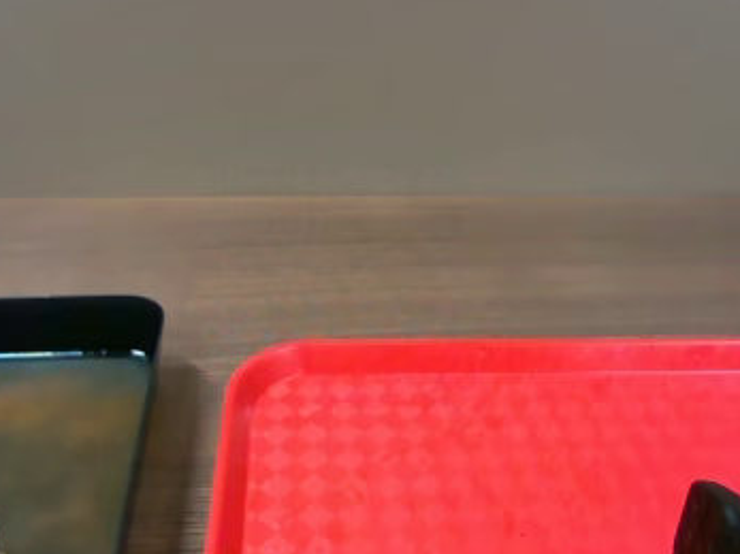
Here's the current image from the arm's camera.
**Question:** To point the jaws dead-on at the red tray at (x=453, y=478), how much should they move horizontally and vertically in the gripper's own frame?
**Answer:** right by 5.6 centimeters / down by 15.5 centimeters

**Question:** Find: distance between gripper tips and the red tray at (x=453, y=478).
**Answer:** 24.4 centimeters

